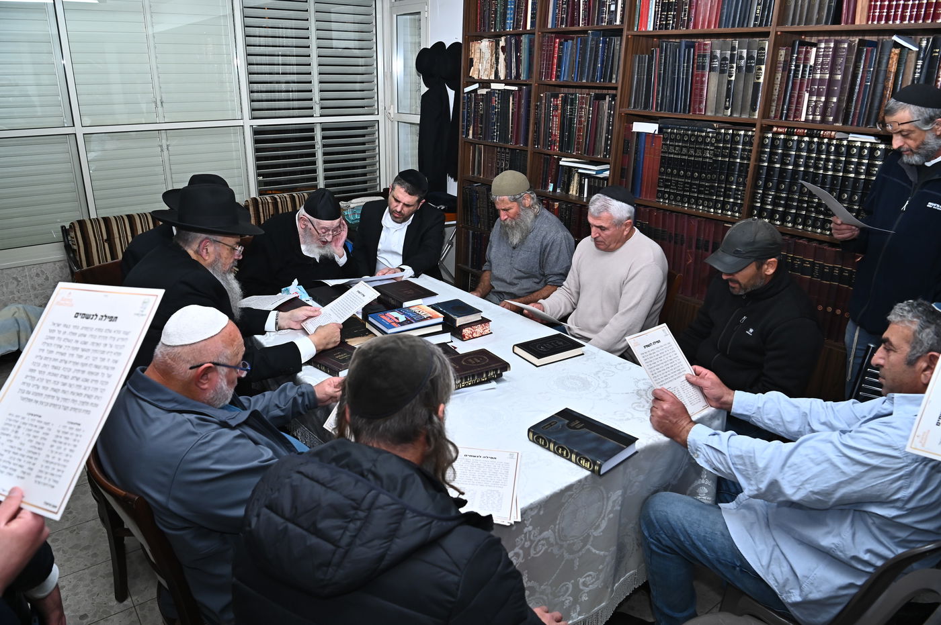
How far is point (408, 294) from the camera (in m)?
2.82
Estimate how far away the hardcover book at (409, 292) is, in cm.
284.5
